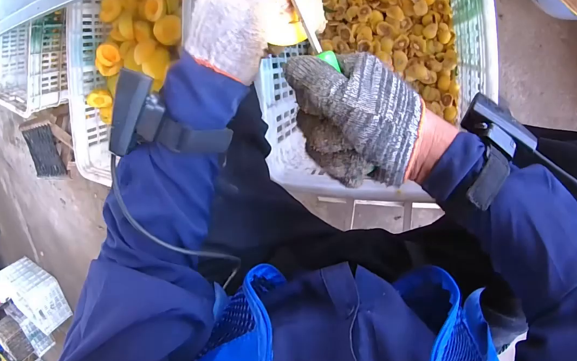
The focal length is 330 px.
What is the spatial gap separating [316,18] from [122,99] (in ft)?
0.557

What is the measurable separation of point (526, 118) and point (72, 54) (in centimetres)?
104.6

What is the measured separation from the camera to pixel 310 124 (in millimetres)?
260

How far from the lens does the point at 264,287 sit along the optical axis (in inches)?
14.45

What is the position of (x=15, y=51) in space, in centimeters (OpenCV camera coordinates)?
(-97.6, -43.6, 82.5)

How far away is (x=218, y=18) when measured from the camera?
203 mm

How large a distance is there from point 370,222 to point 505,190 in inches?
24.82

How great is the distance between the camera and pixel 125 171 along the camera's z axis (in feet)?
0.923

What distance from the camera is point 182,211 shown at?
290 millimetres

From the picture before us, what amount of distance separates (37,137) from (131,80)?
3.236 feet

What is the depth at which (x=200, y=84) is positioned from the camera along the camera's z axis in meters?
0.239

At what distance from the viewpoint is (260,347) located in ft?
0.742

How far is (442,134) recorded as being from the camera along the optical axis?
22.8 centimetres

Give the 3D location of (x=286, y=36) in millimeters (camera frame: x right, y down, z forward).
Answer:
(-1, -110, 240)

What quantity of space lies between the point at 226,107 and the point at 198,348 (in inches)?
8.67

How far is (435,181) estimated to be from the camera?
0.245 meters

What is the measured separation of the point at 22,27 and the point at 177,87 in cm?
112.2

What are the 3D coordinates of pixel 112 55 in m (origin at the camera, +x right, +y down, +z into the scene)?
(-0.387, -0.270, 0.623)
